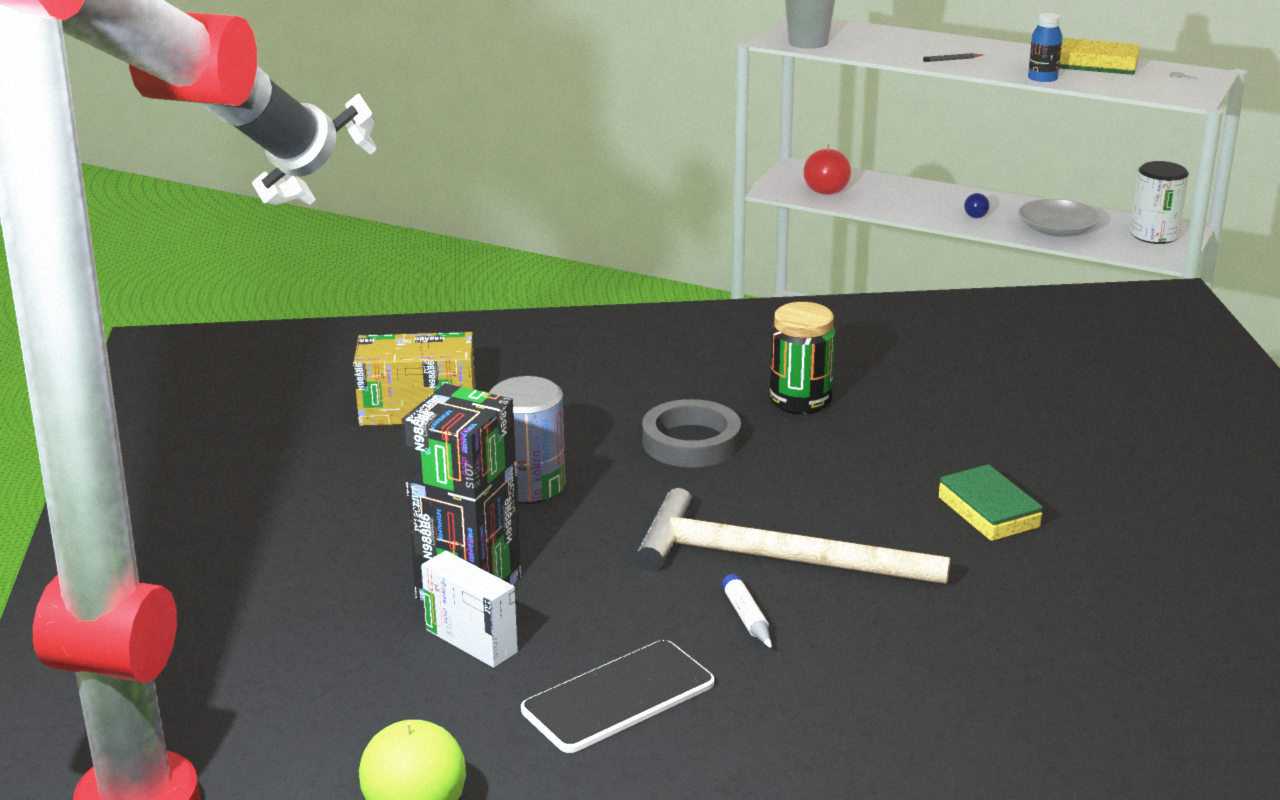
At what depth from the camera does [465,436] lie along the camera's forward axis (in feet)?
5.02

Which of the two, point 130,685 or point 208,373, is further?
point 208,373

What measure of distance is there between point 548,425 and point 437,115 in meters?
2.93

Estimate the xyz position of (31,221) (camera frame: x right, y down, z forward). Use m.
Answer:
(-0.387, -0.113, 1.133)

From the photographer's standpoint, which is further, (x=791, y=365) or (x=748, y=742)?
(x=791, y=365)

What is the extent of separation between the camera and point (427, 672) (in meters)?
1.55

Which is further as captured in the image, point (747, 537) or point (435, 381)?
point (435, 381)

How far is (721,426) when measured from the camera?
1.91 metres

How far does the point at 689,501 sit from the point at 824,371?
26.1 cm

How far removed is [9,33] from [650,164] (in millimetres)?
3295

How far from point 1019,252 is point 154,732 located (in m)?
2.99

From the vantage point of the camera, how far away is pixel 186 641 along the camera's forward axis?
158.9 centimetres

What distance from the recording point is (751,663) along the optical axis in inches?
61.22

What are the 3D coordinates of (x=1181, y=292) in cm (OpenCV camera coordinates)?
(67.3, -13.4, 221.6)

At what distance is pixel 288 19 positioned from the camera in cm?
462.9

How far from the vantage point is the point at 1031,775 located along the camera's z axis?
142.3 centimetres

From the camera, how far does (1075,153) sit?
151.29 inches
